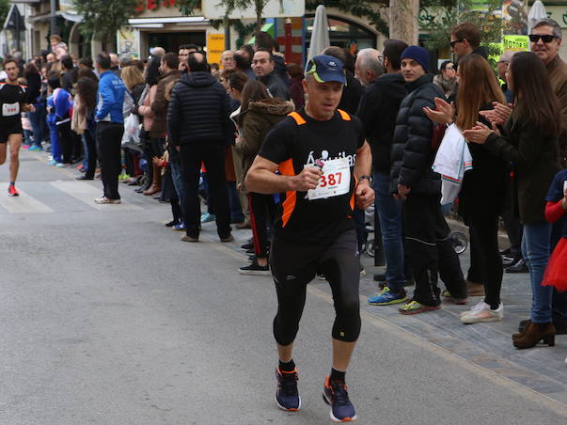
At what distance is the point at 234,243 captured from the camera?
1183cm

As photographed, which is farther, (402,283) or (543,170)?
(402,283)

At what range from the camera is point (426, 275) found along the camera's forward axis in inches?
331

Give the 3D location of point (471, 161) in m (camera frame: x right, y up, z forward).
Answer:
(1.31, 0.36, 7.68)

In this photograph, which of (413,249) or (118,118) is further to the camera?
(118,118)

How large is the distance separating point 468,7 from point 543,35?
29.9 feet

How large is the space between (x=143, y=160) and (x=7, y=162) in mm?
4706

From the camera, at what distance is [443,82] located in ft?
33.7

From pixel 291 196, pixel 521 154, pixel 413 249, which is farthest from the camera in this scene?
pixel 413 249

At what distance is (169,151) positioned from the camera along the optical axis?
1241 centimetres

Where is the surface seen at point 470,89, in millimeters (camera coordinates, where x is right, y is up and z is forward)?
(1309, 859, 7711)

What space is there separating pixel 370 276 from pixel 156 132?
5.30 m

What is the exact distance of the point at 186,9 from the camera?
31235 mm

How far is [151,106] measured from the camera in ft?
46.3

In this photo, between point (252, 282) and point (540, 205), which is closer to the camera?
point (540, 205)

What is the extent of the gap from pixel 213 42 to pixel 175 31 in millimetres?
15772

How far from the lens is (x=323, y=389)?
6.00 metres

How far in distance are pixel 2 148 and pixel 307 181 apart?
1131 centimetres

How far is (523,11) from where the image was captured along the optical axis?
1852 centimetres

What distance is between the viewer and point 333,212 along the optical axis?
5.75 m

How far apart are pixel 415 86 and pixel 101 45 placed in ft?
102

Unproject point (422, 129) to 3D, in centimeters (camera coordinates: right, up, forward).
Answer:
(103, 61, 813)

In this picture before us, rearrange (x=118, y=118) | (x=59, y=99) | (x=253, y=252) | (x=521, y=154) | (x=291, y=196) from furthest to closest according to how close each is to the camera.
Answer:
(x=59, y=99) → (x=118, y=118) → (x=253, y=252) → (x=521, y=154) → (x=291, y=196)
